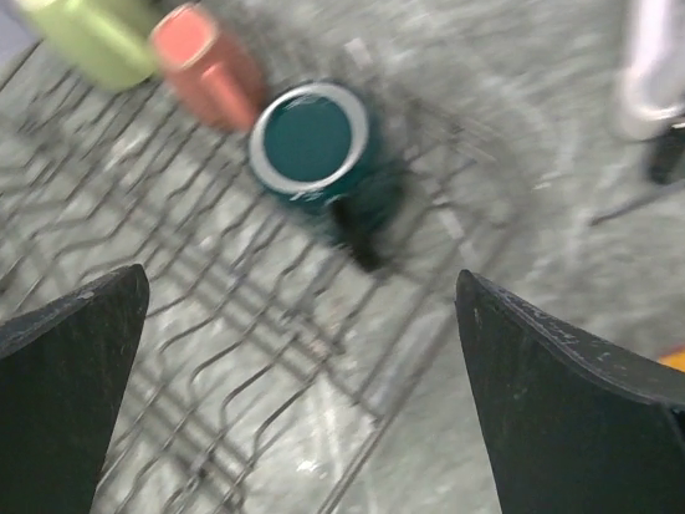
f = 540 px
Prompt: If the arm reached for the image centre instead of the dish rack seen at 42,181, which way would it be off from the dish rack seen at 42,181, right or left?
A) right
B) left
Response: A

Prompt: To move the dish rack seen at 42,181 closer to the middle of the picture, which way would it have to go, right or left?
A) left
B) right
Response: B

